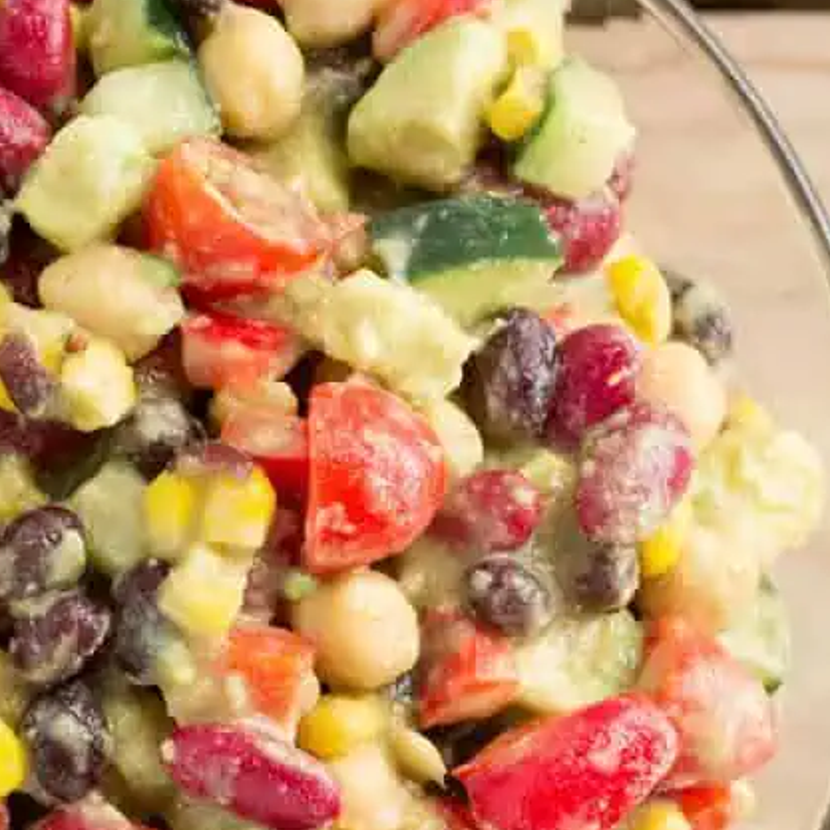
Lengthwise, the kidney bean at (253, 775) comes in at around 1.7 cm.
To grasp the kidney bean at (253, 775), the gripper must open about 0.9 cm.
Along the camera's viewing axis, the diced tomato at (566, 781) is 30.2 cm out.
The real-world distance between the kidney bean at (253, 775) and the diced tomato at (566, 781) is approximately 3.3 cm.
